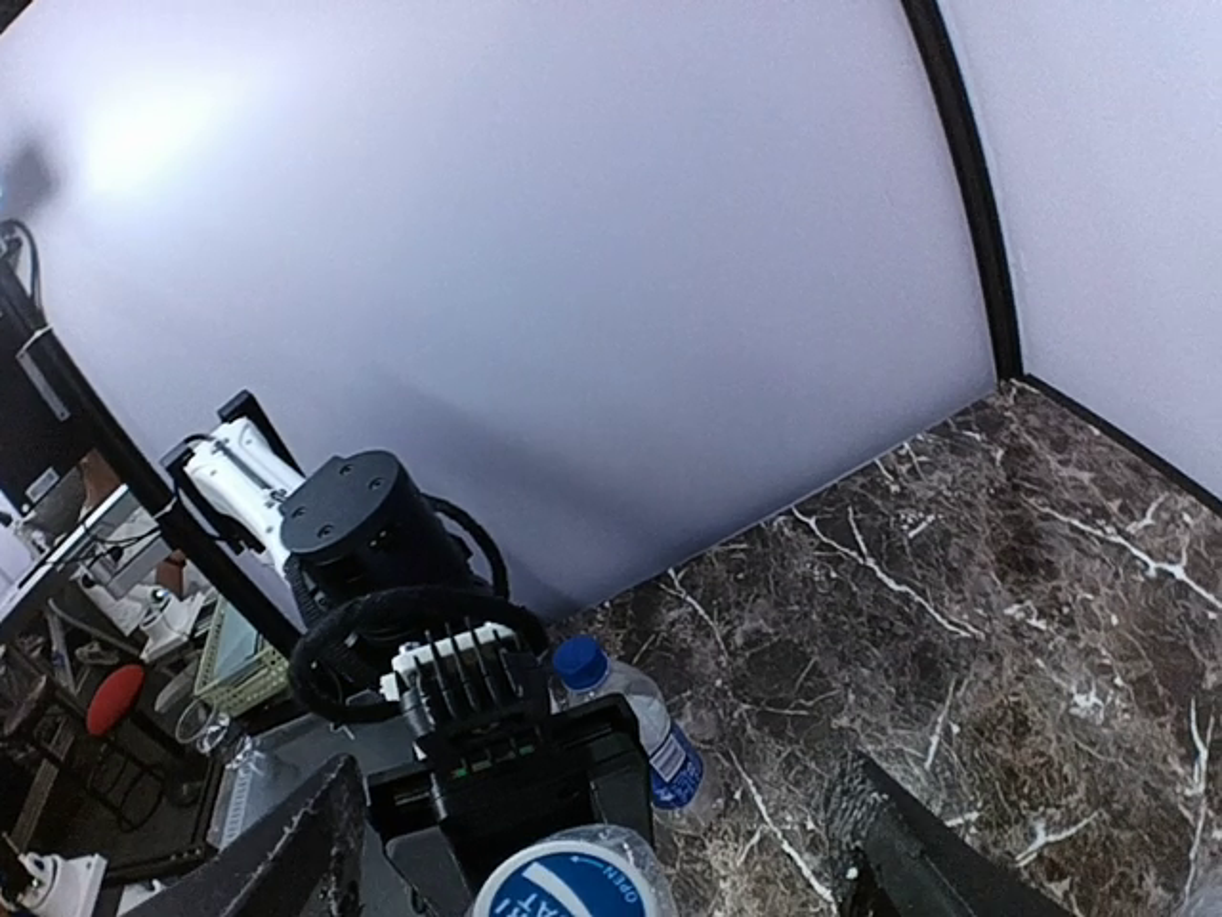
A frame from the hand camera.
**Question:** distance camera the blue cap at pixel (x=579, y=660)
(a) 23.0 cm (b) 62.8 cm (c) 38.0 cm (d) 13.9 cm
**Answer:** (c) 38.0 cm

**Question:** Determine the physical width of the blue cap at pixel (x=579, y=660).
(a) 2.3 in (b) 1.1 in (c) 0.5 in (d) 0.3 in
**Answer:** (b) 1.1 in

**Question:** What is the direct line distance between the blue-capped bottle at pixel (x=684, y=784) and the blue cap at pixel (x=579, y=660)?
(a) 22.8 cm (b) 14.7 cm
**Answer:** (b) 14.7 cm

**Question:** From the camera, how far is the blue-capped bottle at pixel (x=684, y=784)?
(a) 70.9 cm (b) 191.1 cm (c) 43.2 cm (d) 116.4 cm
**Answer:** (c) 43.2 cm

